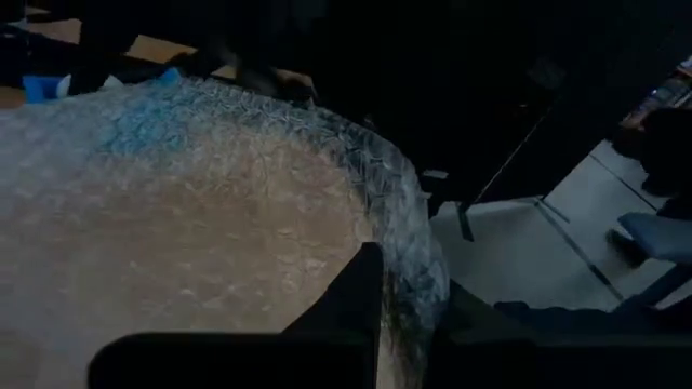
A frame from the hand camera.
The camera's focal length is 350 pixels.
> The spot at x=601, y=210 or the spot at x=509, y=238, which one's closer? Answer in a sentence.
The closer one is the spot at x=509, y=238.
> Estimate the camera's range to the spot at x=128, y=56. No need to be exact. Tell me briefly.
About 0.4m.
> Roughly how far is the spot at x=601, y=210 from the spot at x=128, y=56 in the actual scene? No need to be exact. Tell me briefly.
Close to 2.9m.
> which is deeper the spot at x=571, y=233 or the spot at x=622, y=102
Tell me briefly.
The spot at x=571, y=233, I'd say.
> From this vantage point, how far off is the spot at x=600, y=237? No need to be exact. Answer in a sentence.
The depth is 2.2m.
